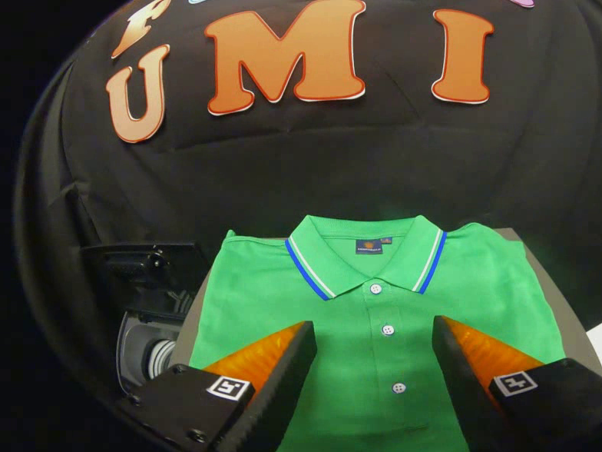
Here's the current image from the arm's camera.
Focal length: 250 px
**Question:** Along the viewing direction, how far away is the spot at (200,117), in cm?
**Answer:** About 53.1cm.

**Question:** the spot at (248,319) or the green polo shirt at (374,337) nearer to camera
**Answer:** The green polo shirt at (374,337).

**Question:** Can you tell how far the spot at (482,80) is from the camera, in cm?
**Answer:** About 34.8cm.

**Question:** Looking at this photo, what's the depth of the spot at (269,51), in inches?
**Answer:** About 16.0in.

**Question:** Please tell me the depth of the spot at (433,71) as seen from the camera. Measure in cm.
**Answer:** About 37.6cm.

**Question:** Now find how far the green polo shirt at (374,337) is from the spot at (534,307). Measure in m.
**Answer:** About 0.132m.

